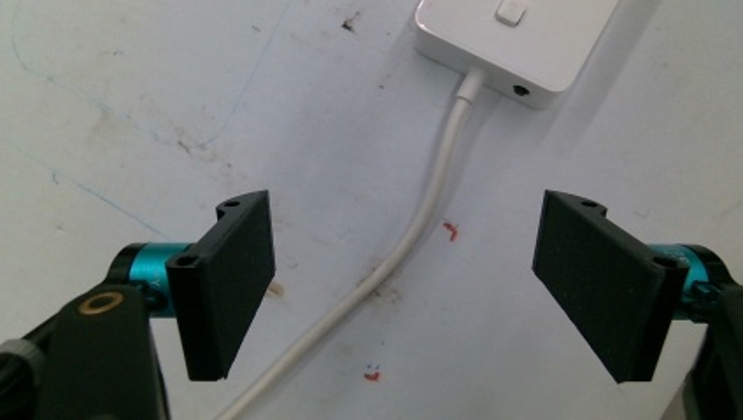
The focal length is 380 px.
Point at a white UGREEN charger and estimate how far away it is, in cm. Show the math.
Pixel: (528, 39)
Edge pixels: (421, 54), (589, 54)
Apparent span = 589 - 421 = 168 px
Real span ≈ 8.5 cm
Depth = focal length * real span / apparent span = 380 * 8.5 / 168 = 19.2 cm
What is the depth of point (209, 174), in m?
0.23
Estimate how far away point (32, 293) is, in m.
0.25
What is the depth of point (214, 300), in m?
0.07
